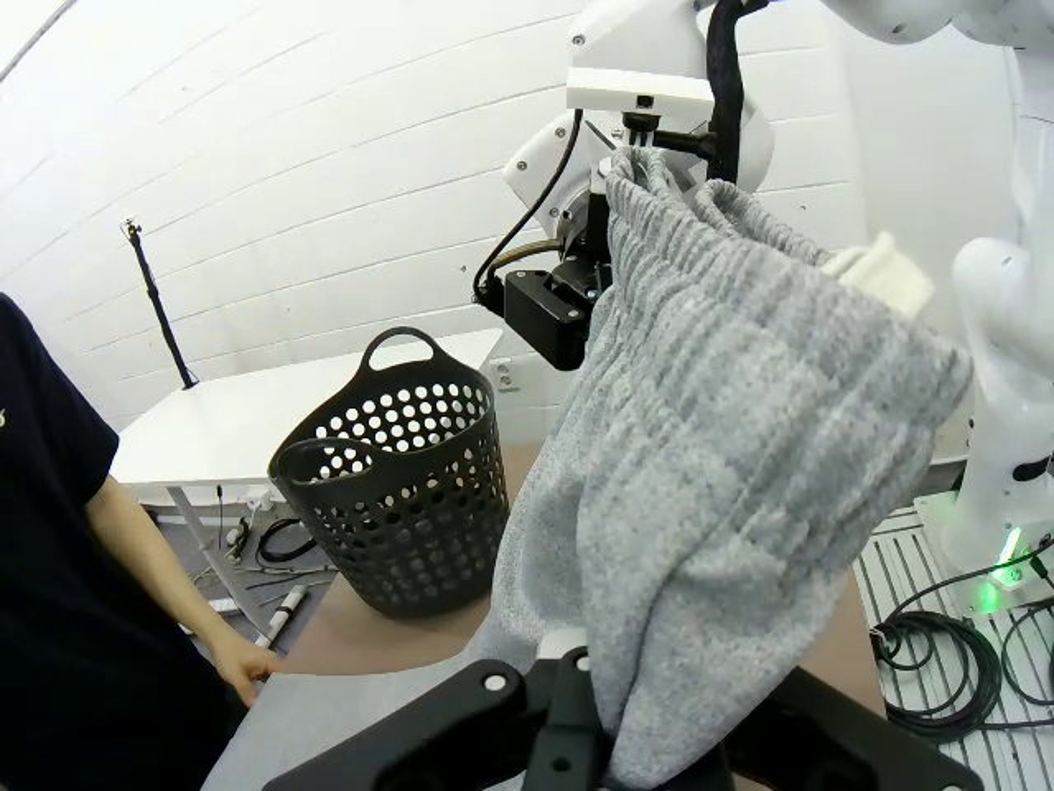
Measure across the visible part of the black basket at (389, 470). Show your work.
Actual size ≈ 23.1 cm
Edge pixels: (338, 568), (492, 396)
Size in pixels = √((492 − 338)² + (568 − 396)²) = 231 px
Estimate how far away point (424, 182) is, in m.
1.635
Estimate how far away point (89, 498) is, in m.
0.496
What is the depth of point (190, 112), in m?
1.648
